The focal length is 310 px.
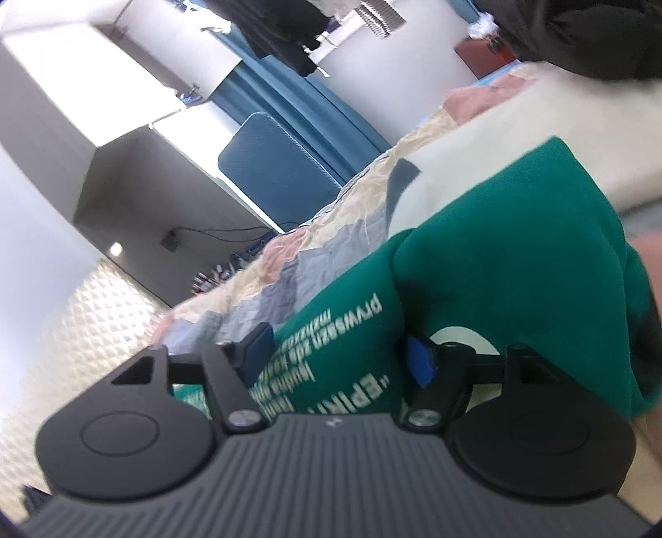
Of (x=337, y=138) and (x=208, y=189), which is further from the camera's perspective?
(x=337, y=138)

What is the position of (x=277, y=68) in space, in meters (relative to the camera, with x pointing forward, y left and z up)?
(1.783, 0.412, 1.296)

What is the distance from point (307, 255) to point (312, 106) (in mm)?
1636

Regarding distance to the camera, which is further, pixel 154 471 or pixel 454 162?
pixel 454 162

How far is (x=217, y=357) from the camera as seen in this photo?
8.2cm

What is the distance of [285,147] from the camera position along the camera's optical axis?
1.318m

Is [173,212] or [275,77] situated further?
[275,77]

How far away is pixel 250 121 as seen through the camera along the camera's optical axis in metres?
1.270

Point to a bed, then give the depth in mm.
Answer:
(289, 256), 728 mm

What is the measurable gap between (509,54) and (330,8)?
0.998m

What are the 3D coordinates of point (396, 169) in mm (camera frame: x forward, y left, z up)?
(488, -97, 147)

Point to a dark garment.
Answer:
[579, 37]

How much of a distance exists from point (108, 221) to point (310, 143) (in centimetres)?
138.9

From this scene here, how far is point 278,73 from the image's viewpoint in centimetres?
180.6

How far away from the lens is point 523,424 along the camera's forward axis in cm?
4.7

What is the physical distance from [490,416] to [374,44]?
2.263 meters

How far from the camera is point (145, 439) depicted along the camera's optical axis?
1.64 inches

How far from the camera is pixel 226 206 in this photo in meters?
1.476

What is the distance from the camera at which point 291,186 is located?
4.621ft
